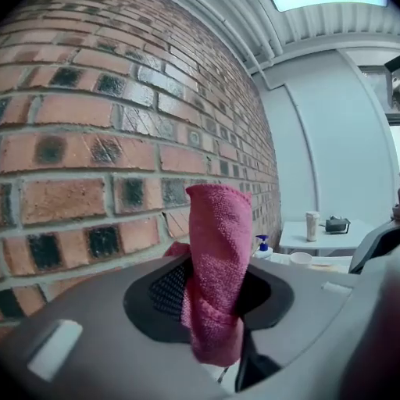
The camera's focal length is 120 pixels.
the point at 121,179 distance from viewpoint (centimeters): 14.5
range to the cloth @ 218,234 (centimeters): 7.4
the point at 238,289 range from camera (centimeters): 6.5
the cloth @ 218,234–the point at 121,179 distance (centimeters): 14.9
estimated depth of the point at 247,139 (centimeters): 49.6
